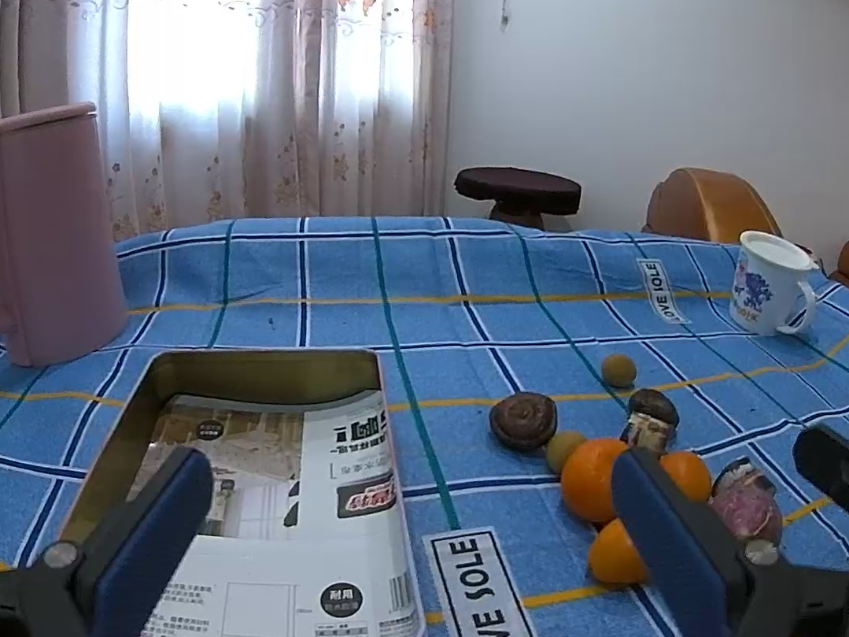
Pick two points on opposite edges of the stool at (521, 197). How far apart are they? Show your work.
True span ≈ 59.4 cm
Edges: (453, 185), (579, 207)
Span in pixels = sqrt((579 - 453)^2 + (207 - 185)^2) = 128 px
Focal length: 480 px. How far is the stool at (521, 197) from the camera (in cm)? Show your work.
Depth = focal length * true span / span in pixels = 480 * 59.4 / 128 = 222.8 cm
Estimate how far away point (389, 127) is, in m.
2.08
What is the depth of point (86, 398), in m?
0.29
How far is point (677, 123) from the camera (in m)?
2.08
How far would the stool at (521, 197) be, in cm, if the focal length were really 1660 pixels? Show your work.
Depth = focal length * true span / span in pixels = 1660 * 59.4 / 128 = 770.3 cm
